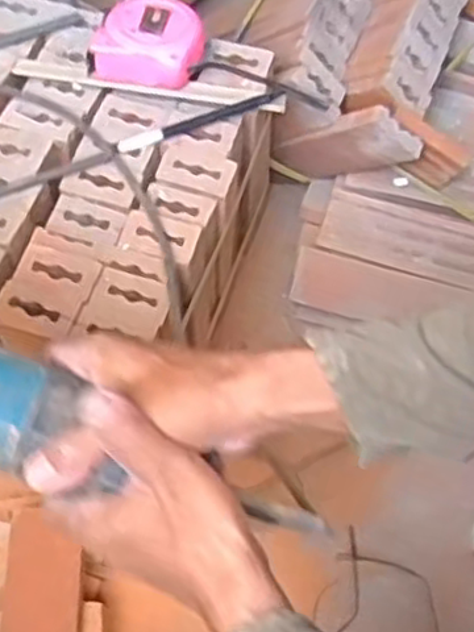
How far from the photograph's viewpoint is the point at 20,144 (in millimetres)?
731

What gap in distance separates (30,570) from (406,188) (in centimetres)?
52.8

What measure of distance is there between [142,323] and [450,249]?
37.1 centimetres

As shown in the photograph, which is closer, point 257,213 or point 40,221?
point 40,221

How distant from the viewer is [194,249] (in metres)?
0.69

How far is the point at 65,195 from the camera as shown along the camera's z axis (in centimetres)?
71.2

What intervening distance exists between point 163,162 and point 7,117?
142 millimetres

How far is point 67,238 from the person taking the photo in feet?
2.28

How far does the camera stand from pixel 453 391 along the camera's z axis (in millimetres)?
420

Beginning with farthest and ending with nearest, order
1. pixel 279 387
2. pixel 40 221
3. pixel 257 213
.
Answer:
pixel 257 213 → pixel 40 221 → pixel 279 387

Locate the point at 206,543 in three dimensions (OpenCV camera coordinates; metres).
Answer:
(-0.015, 0.111, 0.405)

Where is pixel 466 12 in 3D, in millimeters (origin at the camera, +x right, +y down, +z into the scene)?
(267, -349, 994)

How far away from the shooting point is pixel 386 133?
80.5cm

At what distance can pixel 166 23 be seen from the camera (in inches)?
29.40

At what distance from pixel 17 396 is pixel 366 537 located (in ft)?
1.49

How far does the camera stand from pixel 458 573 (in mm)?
759

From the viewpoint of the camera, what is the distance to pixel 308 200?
3.055ft

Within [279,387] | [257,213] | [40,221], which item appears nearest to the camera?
[279,387]

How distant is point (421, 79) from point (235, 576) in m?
0.61

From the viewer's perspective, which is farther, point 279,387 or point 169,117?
point 169,117

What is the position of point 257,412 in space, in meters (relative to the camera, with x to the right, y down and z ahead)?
(0.011, 0.050, 0.432)

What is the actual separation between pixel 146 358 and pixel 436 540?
0.46m
